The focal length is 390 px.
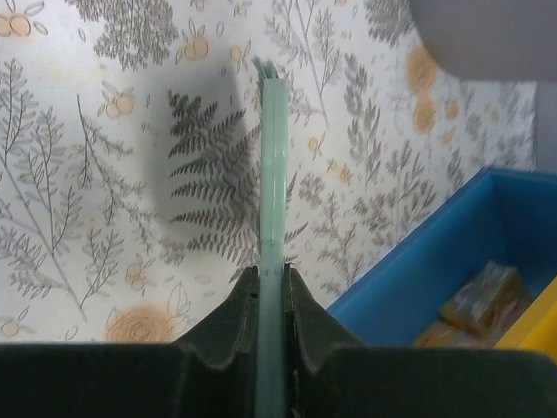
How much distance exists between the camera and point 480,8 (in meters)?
0.26

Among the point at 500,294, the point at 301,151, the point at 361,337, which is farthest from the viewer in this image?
the point at 500,294

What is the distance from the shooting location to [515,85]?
42.0 centimetres

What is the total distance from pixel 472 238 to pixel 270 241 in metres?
0.35

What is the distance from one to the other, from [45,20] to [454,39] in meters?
0.28

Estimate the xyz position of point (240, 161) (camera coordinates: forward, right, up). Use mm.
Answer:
(280, -27, 33)

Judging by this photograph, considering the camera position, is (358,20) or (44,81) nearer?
(44,81)

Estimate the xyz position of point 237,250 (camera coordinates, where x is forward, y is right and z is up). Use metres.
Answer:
(0.294, -0.031, -0.031)

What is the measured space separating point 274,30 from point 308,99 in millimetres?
53

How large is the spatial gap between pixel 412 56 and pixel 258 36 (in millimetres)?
147

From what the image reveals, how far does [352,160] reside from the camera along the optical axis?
1.084ft

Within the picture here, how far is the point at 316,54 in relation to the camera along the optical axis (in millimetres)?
292

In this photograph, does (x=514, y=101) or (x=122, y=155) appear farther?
(x=514, y=101)

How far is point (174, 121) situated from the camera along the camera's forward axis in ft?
0.82

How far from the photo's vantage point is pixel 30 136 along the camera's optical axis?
0.21 m

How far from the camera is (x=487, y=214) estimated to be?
1.394 feet

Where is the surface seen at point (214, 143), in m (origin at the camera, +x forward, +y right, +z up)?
(0.268, -0.043, 0.044)

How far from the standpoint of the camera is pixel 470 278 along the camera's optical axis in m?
0.44

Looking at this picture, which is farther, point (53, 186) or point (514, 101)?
point (514, 101)

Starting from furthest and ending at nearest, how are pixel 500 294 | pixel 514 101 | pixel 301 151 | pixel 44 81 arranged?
pixel 514 101 > pixel 500 294 > pixel 301 151 > pixel 44 81

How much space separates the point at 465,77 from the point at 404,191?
114 millimetres

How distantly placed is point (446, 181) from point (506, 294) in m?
0.12

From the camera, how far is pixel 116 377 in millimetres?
33
